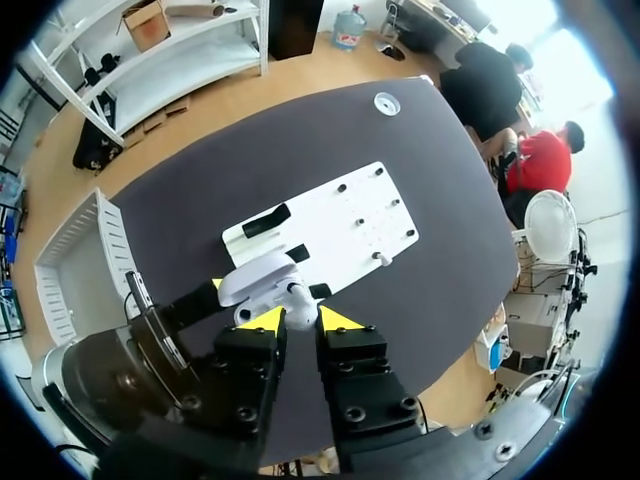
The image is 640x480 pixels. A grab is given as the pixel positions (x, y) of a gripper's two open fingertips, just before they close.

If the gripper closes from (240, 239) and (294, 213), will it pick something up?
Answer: Yes

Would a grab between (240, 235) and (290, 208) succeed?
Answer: Yes

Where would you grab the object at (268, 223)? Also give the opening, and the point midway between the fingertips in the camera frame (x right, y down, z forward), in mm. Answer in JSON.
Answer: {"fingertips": [[260, 211], [273, 237]], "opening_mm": 42, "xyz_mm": [-59, -14, 300]}

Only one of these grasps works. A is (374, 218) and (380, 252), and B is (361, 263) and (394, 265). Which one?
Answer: B

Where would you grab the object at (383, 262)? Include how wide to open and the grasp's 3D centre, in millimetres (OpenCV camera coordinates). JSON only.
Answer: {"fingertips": [[377, 241], [380, 276]], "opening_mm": 55, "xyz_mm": [113, 41, 320]}

